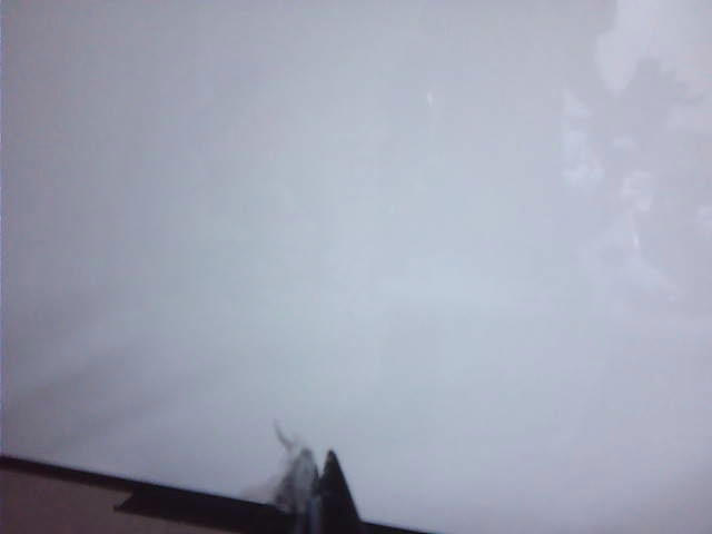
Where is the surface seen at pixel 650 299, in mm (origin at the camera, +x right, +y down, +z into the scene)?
(231, 25, 411)

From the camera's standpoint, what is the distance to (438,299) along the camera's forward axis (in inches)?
16.99

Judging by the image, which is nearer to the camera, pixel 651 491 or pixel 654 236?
pixel 654 236

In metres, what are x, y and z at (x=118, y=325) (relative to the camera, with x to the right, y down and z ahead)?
(-0.229, 0.053, 0.472)

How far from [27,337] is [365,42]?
1.356ft

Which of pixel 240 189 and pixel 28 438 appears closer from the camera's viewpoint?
pixel 240 189

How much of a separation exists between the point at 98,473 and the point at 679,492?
0.561m

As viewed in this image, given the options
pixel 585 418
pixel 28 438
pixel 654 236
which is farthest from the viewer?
pixel 28 438

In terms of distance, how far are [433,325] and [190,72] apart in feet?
0.956

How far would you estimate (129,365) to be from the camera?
18.96 inches

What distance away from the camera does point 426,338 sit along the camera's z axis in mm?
443

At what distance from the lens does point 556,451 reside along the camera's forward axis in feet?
1.513

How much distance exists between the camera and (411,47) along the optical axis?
388 mm

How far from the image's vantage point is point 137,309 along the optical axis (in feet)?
1.527

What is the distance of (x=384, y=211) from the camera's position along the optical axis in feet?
1.370

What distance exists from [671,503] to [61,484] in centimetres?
58.8

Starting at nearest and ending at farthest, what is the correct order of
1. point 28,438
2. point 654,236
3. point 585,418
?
point 654,236 < point 585,418 < point 28,438

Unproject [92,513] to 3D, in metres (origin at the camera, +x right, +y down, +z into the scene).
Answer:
(-0.258, 0.232, 0.479)

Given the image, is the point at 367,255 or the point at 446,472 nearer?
the point at 367,255

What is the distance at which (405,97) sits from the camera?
39.9cm

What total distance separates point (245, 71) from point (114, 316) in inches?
9.91

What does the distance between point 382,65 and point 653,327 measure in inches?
12.04

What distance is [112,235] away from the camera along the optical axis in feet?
1.473
